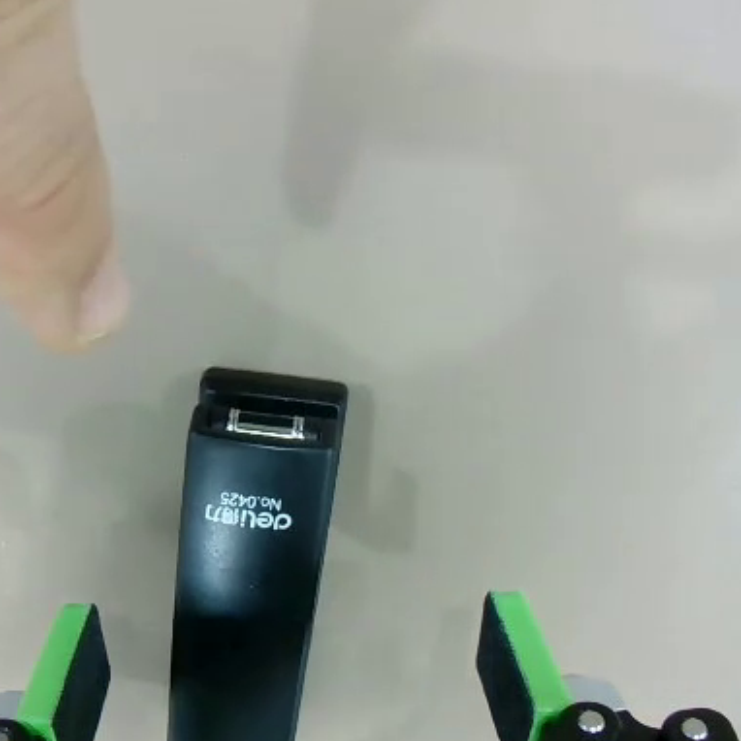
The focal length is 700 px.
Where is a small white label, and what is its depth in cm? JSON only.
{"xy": [239, 509], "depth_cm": 12.7}
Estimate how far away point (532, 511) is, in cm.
16.4
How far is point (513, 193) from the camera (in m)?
0.135
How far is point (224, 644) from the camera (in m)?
0.133
